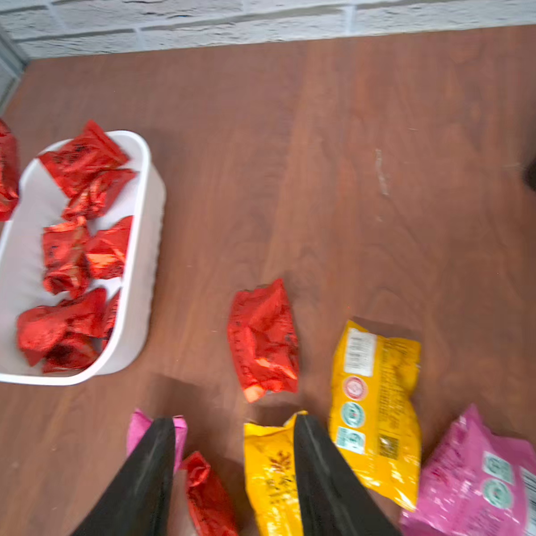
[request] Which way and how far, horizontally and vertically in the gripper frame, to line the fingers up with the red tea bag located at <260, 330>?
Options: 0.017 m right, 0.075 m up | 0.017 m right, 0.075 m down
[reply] 0.017 m right, 0.075 m down
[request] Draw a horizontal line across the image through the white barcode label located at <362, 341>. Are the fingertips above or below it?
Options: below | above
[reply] below
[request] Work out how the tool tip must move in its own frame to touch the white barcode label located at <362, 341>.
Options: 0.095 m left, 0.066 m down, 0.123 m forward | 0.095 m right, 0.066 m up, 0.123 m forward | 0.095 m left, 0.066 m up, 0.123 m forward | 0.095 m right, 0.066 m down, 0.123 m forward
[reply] 0.095 m right, 0.066 m down, 0.123 m forward
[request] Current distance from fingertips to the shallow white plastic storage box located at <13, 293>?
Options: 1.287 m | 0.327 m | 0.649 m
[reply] 0.327 m
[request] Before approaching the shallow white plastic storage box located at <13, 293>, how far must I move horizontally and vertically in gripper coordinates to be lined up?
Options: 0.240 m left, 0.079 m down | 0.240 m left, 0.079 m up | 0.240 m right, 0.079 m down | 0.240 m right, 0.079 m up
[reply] 0.240 m left, 0.079 m down
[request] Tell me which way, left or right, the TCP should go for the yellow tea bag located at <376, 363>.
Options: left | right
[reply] right
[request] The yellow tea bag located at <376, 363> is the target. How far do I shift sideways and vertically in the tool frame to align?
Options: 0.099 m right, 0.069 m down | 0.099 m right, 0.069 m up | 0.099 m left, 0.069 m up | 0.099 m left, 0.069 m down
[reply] 0.099 m right, 0.069 m down
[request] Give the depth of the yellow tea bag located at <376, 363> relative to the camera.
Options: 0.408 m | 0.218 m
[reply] 0.218 m
